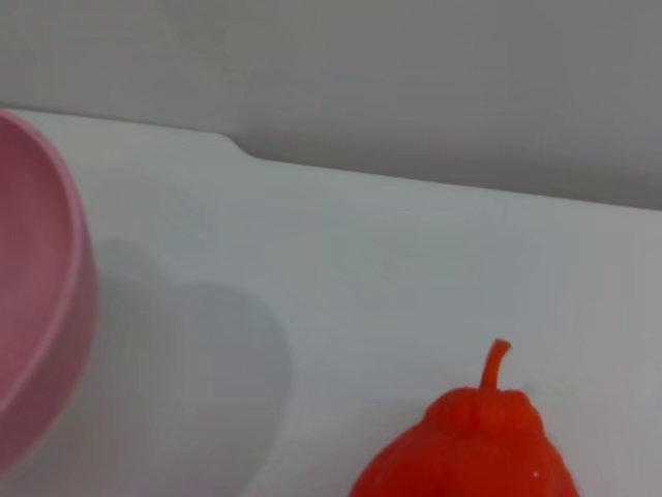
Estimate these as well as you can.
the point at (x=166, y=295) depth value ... 14.1 inches
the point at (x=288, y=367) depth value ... 12.0 inches
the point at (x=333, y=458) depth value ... 10.5 inches
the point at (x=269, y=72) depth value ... 16.7 inches
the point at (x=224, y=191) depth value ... 16.8 inches
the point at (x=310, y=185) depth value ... 16.4 inches
